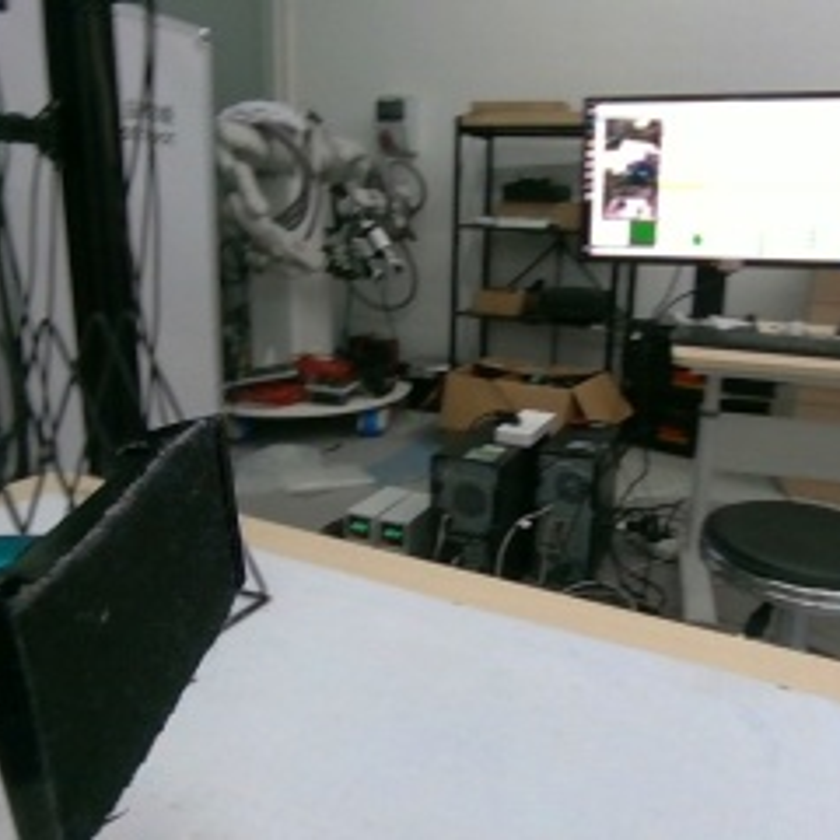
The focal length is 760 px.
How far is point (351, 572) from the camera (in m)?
0.570
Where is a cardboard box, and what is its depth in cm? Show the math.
Location: (491, 386)
Endpoints: (446, 393), (621, 393)
Size in the image = 621 - 446 = 175 px
Actual size: about 66.1 cm
Depth = focal length * actual size / size in the image = 760 * 66.1 / 175 = 287.1 cm
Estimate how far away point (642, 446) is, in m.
3.010
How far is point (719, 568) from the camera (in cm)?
115.3
